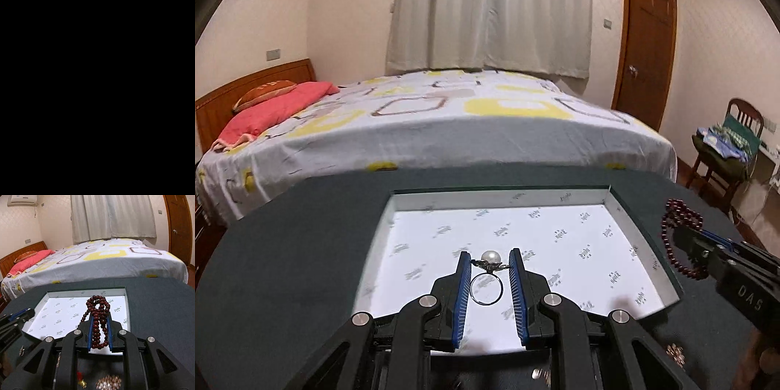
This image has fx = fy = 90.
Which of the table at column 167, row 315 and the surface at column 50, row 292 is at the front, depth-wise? The table at column 167, row 315
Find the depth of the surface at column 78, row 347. 6.3 cm
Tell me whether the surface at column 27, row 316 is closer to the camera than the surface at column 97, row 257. Yes
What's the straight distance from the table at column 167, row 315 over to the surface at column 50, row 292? 44.7 cm
